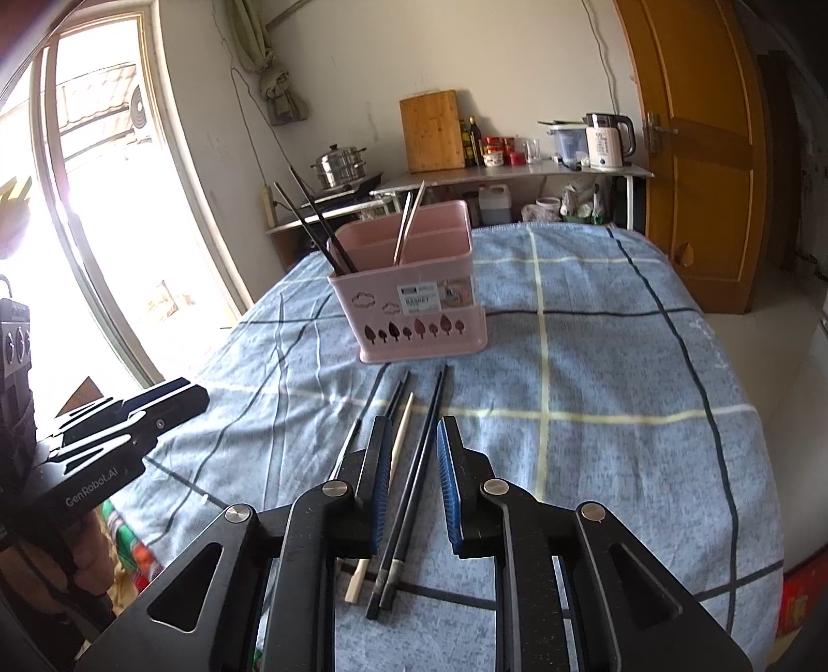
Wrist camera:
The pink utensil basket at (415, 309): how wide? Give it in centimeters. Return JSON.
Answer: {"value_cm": 14}
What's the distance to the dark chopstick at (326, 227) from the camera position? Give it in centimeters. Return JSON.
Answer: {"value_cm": 32}
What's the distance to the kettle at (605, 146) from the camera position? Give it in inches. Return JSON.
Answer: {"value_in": 34}
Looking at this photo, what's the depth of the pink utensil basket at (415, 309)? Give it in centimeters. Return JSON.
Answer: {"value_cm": 32}
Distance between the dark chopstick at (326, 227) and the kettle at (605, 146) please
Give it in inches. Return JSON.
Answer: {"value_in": 46}
